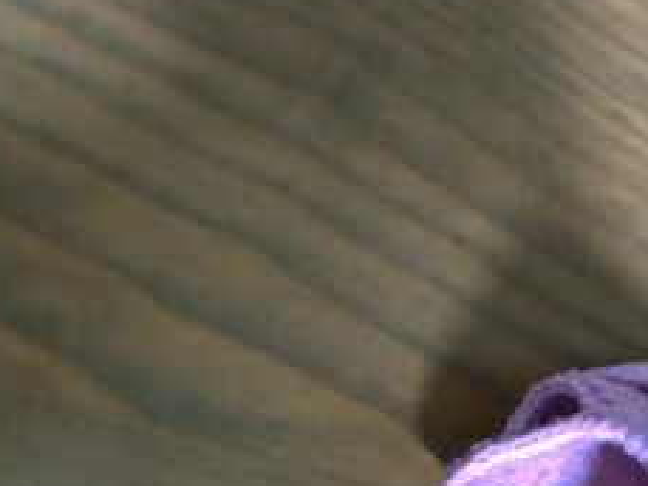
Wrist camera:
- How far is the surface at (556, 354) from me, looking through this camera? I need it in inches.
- 8.2 inches
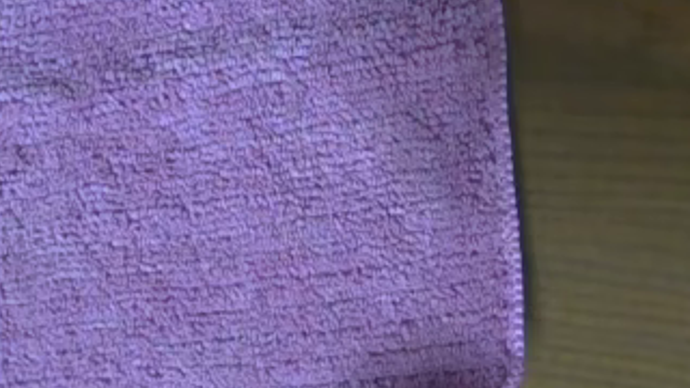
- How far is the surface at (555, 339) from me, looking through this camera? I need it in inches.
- 7.5 inches
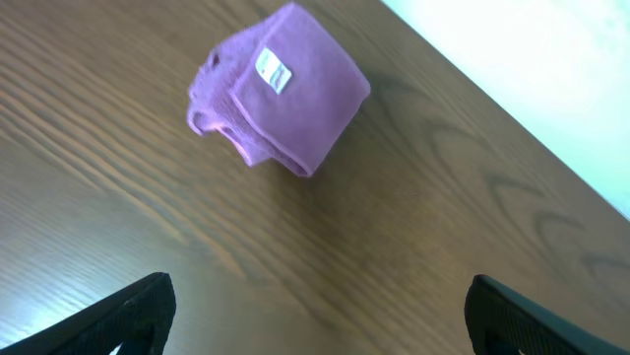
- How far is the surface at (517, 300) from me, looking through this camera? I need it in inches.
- 3.0 inches
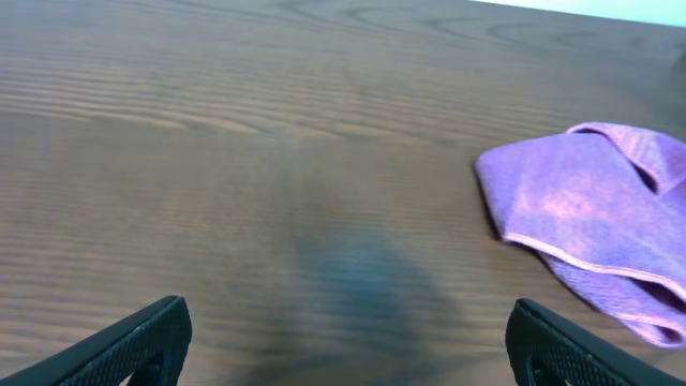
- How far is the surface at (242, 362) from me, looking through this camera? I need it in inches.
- 7.4 inches
